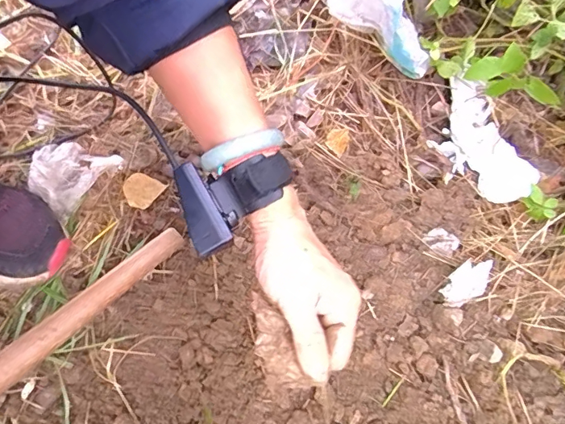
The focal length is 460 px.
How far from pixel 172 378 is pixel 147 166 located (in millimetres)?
221

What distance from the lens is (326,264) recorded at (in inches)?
12.56

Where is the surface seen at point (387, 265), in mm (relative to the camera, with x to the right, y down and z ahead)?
(121, 62, 522)

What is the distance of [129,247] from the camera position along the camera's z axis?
0.477 m

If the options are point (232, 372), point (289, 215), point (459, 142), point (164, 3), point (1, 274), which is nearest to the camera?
point (164, 3)

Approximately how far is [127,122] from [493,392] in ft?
1.652

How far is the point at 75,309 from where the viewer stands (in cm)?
41.1

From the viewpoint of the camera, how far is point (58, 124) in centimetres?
55.2

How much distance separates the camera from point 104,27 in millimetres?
307

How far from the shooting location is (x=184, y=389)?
462 millimetres

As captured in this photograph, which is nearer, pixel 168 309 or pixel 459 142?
pixel 168 309

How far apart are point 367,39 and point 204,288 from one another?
38.0 centimetres

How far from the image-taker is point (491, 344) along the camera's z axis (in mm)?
484

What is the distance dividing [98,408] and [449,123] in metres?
0.532

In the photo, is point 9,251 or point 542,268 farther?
point 542,268

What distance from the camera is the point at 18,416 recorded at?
424 mm

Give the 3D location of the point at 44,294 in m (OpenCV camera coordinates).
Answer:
(-0.225, 0.078, 0.441)

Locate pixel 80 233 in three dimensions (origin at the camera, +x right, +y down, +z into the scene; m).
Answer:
(-0.205, 0.022, 0.471)

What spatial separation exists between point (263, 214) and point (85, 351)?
0.251 meters

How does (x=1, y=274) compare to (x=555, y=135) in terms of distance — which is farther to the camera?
(x=555, y=135)

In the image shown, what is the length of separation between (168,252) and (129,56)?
19.6 centimetres

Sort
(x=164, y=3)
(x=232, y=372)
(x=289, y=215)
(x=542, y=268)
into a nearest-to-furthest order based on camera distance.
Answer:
(x=164, y=3), (x=289, y=215), (x=232, y=372), (x=542, y=268)

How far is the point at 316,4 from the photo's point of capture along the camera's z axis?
2.125 ft
